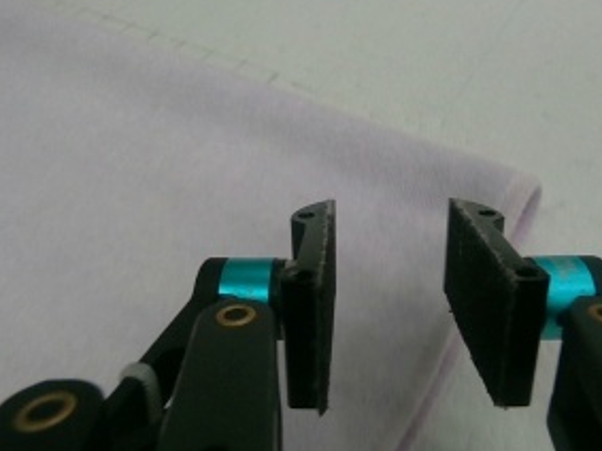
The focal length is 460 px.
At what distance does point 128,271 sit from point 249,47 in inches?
4.75

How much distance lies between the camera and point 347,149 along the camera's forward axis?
16.9 cm

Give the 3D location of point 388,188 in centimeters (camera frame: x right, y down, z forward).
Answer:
(3.0, -1.3, 15.6)

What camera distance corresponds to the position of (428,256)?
0.139 metres

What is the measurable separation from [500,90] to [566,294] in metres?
0.126

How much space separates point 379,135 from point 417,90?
0.029 m

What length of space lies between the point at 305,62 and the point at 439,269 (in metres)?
0.117

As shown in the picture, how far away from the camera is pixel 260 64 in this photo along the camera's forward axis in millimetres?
209

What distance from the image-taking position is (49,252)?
166 mm

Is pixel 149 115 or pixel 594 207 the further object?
pixel 149 115

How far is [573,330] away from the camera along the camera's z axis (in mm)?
64

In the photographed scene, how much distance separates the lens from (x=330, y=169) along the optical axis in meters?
0.166

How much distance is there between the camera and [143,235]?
163mm

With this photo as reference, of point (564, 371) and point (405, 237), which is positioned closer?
point (564, 371)

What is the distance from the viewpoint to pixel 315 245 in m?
0.083

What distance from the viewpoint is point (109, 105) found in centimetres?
20.9

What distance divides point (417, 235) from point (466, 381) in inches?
1.84

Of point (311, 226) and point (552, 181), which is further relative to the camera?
point (552, 181)

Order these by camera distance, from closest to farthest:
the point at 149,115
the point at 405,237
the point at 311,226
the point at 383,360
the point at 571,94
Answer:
the point at 311,226
the point at 383,360
the point at 405,237
the point at 571,94
the point at 149,115

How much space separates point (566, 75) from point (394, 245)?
10.5 centimetres

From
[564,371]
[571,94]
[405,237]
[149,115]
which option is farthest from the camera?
[149,115]

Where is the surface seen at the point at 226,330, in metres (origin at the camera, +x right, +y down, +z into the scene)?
(-0.011, 0.015, 0.068)

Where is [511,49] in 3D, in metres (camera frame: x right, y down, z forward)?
(0.089, -0.074, 0.187)
